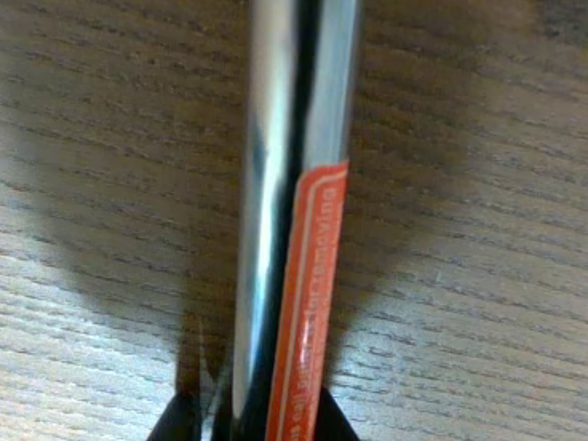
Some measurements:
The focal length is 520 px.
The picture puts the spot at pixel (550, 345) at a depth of 92 mm.
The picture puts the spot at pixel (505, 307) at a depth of 87 mm.
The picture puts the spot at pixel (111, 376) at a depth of 92 mm.
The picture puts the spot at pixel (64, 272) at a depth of 80 mm.
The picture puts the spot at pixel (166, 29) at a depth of 62 mm.
